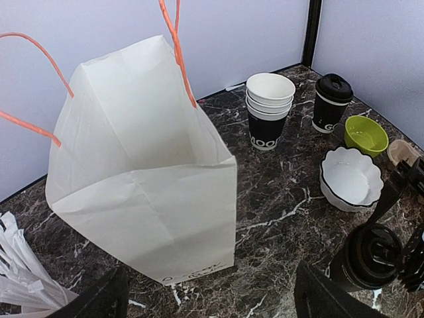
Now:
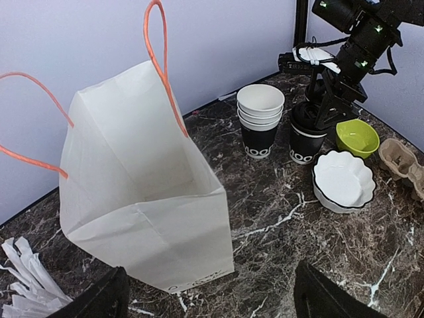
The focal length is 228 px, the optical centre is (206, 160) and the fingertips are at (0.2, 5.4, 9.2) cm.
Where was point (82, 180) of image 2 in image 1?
[77, 152]
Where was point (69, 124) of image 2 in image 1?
[68, 93]
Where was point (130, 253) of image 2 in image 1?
[122, 234]
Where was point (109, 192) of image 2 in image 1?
[105, 169]
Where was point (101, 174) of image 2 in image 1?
[98, 150]
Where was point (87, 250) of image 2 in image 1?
[74, 225]
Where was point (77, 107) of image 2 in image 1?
[79, 79]
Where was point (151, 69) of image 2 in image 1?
[161, 44]
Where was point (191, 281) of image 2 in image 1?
[188, 273]
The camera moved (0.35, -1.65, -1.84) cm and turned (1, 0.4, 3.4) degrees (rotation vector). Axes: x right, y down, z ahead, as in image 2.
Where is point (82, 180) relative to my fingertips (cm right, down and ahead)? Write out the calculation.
Same point in image 1: (77, 152)
Lens distortion: too large to triangulate
Estimated depth: about 19.5 cm
Right of the camera: about -11.9 cm
Down from the camera: about 1.9 cm
From the fingertips = (right, down, depth) - fingertips = (-11.9, 1.9, 19.5) - (0.2, 5.4, 9.2) = (-12.1, -3.5, 10.3) cm
Between the fingers? no
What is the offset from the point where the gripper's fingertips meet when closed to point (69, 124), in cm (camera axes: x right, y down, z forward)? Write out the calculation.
Same point in image 1: (68, 93)
Lens distortion: too large to triangulate
Estimated depth: about 20.7 cm
Right of the camera: about -14.4 cm
Down from the camera: about -3.8 cm
From the fingertips = (right, down, depth) - fingertips = (-14.4, -3.8, 20.7) - (0.2, 5.4, 9.2) = (-14.6, -9.2, 11.5) cm
Between the fingers? no
